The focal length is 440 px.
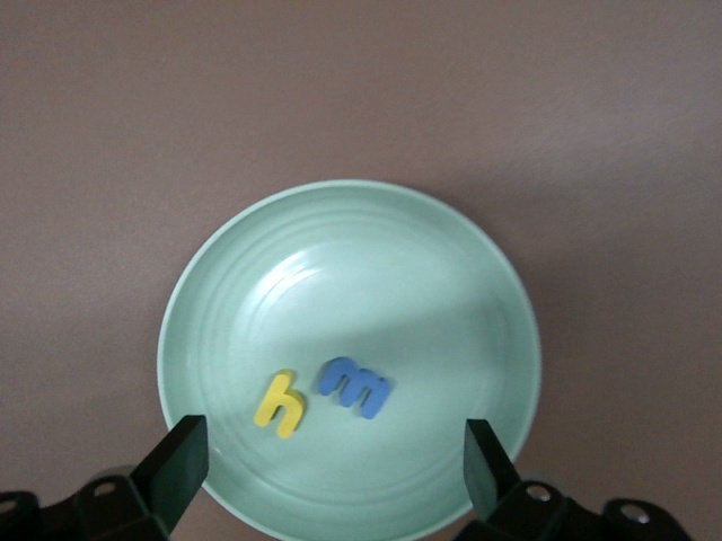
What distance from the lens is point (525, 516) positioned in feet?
0.318

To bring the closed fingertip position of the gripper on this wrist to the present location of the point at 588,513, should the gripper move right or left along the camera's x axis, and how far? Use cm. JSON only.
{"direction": "right", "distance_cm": 6.4}

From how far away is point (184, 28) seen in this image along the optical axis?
0.773 feet

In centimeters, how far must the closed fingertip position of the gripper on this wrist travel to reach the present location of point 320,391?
7.9

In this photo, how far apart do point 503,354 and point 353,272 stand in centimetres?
9.4

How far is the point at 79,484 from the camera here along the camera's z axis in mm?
257

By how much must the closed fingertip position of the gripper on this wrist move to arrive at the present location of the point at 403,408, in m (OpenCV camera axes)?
(0.033, 0.015, 0.088)

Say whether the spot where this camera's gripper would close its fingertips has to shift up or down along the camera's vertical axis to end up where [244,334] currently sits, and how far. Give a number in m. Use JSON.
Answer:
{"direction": "up", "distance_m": 0.029}

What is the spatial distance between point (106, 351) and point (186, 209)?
9.5 cm

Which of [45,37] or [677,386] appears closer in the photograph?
[45,37]

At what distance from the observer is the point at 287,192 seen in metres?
0.217

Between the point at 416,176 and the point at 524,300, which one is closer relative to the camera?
the point at 524,300

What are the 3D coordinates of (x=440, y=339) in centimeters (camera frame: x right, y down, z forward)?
(4.3, 3.7, 24.8)

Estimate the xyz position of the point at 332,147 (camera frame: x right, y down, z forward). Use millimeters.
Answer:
(-18, -71, 243)

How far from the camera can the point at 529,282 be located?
25.2 centimetres

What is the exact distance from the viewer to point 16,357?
25.0 centimetres

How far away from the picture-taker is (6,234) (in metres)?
0.243

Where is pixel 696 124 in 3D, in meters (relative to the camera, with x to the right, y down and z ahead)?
(0.188, -0.085, 0.245)

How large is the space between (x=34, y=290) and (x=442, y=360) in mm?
236

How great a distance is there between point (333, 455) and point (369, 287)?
10.1cm

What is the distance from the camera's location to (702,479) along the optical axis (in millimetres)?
266

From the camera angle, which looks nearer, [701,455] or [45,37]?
[45,37]

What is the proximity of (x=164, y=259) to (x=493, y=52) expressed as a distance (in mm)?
217

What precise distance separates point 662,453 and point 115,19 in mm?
402

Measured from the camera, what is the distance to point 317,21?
0.237 metres
